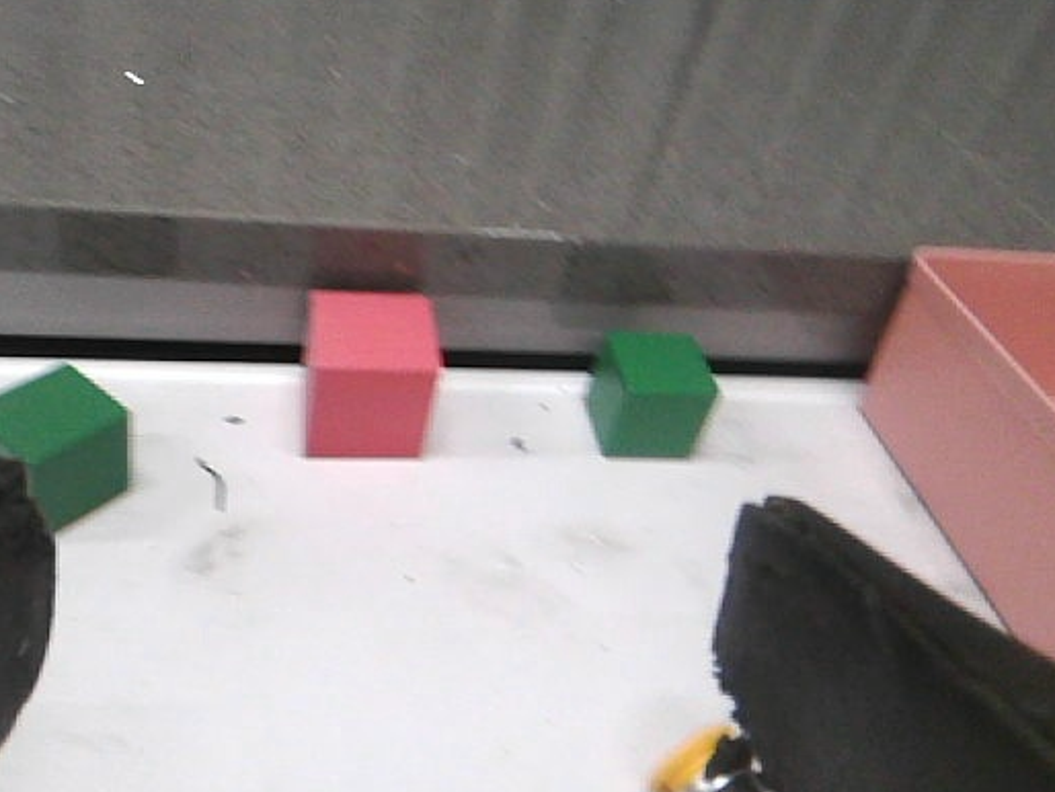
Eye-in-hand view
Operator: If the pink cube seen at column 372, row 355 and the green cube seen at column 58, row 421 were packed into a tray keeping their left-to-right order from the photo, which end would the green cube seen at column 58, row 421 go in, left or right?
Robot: Left.
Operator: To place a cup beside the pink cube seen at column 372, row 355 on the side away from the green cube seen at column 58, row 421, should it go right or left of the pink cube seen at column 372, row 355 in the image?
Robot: Right.
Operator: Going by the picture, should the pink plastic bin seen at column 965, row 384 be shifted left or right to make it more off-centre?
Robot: Right.
